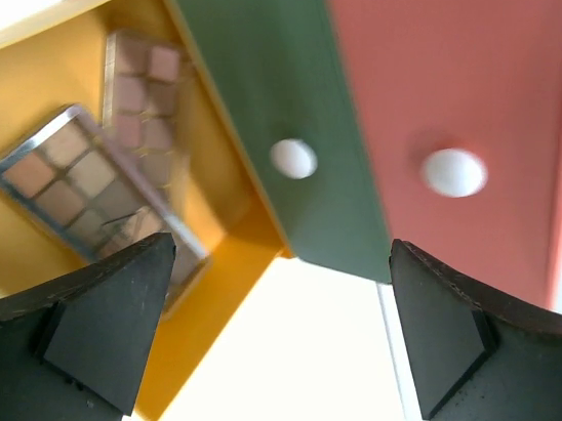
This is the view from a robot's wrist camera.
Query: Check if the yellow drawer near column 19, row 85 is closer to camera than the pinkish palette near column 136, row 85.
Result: yes
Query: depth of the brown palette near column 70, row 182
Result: roughly 7.8 in
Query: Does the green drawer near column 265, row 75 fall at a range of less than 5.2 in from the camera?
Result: no
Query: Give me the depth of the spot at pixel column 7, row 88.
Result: roughly 7.5 in
